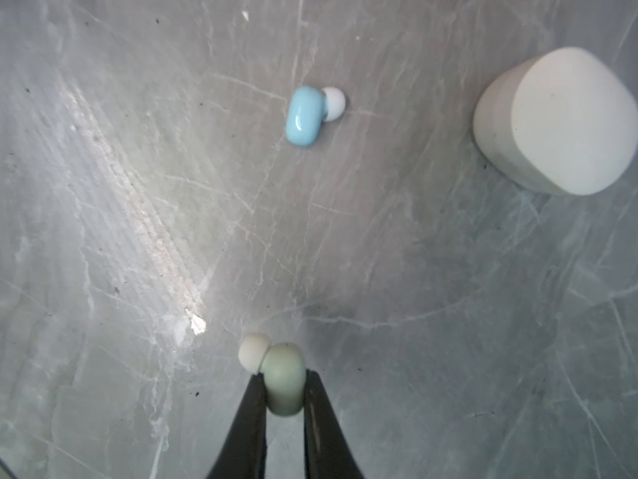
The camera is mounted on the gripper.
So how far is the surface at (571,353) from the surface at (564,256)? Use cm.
Roughly 5.7 cm.
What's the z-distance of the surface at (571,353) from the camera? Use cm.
Its depth is about 17.5 cm.
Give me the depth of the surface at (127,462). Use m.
Roughly 0.134 m.
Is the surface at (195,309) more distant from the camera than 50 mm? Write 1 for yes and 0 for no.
1
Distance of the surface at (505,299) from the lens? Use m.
Roughly 0.158 m from the viewpoint.
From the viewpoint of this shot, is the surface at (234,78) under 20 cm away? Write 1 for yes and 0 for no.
1
